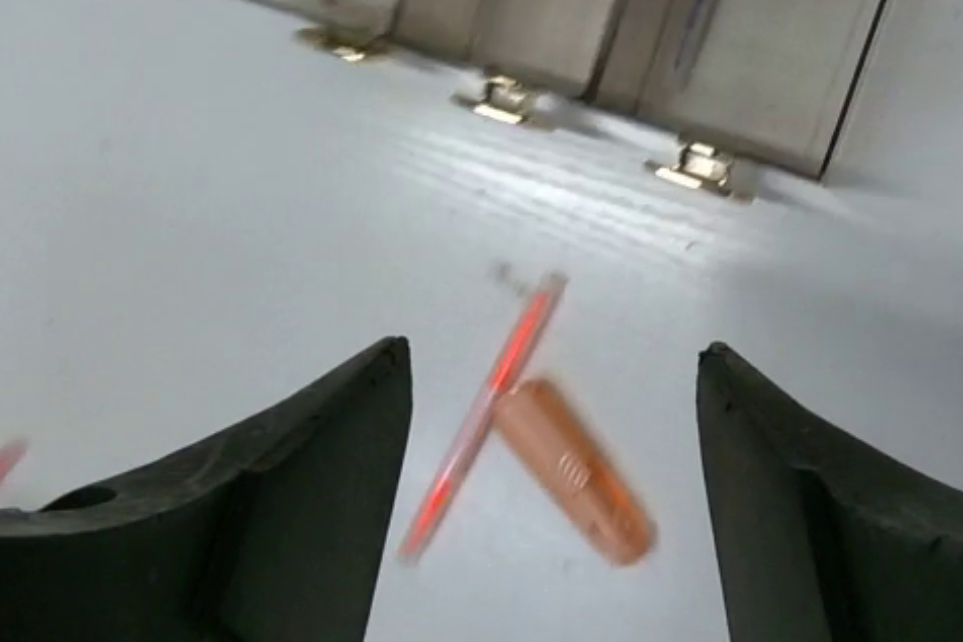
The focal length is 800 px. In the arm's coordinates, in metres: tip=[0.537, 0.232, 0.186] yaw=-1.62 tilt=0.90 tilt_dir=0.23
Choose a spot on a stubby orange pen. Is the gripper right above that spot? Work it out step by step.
Stubby orange pen: pixel (575, 474)
Spot straight below the gripper: (713, 296)
Gap right in the image: about -0.053 m
Gap up in the image: about -0.073 m
Image right, in the arm's axes = (cos(yaw), sin(yaw)) = (cos(-1.62), sin(-1.62)) = (-0.049, -0.999)
Image up, in the arm's axes = (-sin(yaw), cos(yaw)) = (0.999, -0.049)
Move = gap right * image right + gap up * image up = -0.053 * (-0.049, -0.999) + (-0.073) * (0.999, -0.049) = (-0.070, 0.057) m
New position = tip + move = (0.537, 0.232) + (-0.070, 0.057) = (0.467, 0.289) m
Length of the move = sqrt((-0.070)^2 + 0.057^2) = 0.090 m
Lined up (within 0.02 m)? 0.090 >= 0.02, so no
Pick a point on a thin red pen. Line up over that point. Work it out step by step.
Thin red pen: pixel (480, 418)
Spot straight below the gripper: (713, 296)
Gap right in the image: about -0.100 m
Gap up in the image: about -0.056 m
Image right, in the arm's axes = (cos(yaw), sin(yaw)) = (cos(-1.62), sin(-1.62)) = (-0.049, -0.999)
Image up, in the arm's axes = (-sin(yaw), cos(yaw)) = (0.999, -0.049)
Move = gap right * image right + gap up * image up = -0.100 * (-0.049, -0.999) + (-0.056) * (0.999, -0.049) = (-0.051, 0.103) m
New position = tip + move = (0.537, 0.232) + (-0.051, 0.103) = (0.486, 0.335) m
Length of the move = sqrt((-0.051)^2 + 0.103^2) = 0.115 m
Already lined up (within 0.02 m)? 0.115 >= 0.02, so no
